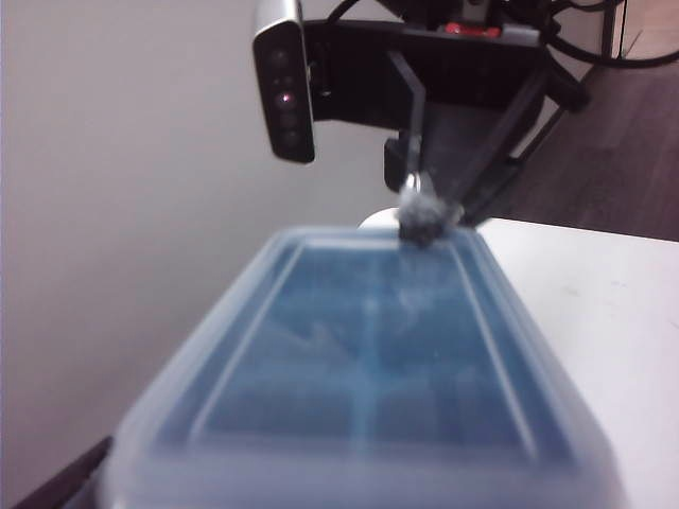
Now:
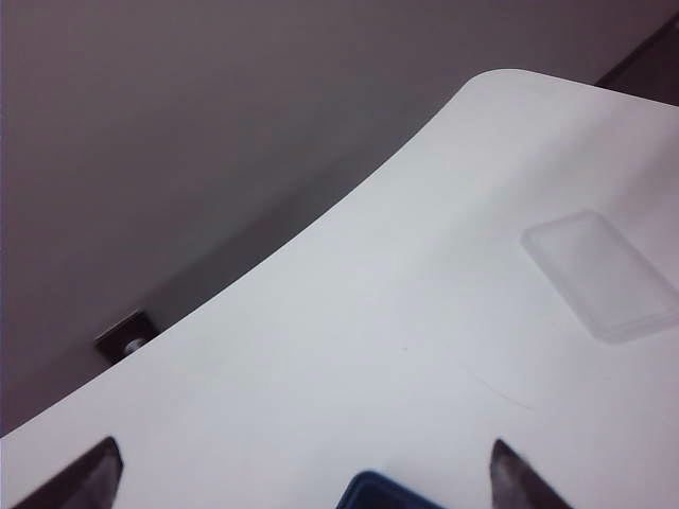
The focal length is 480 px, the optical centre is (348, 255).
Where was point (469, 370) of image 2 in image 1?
out of view
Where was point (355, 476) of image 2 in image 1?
out of view
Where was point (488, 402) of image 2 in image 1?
out of view
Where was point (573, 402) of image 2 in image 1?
out of view
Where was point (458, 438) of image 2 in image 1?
out of view
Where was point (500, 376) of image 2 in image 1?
out of view
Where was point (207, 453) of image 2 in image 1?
out of view
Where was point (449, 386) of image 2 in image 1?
out of view
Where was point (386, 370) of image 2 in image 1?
out of view
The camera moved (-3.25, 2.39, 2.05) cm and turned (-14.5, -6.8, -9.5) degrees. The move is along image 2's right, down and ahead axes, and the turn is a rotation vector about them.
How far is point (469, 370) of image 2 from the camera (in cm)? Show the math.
In image 1: out of view, so can't triangulate
Depth ≈ 30.3 cm
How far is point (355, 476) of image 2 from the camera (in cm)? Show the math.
In image 1: out of view, so can't triangulate
Depth ≈ 26.6 cm
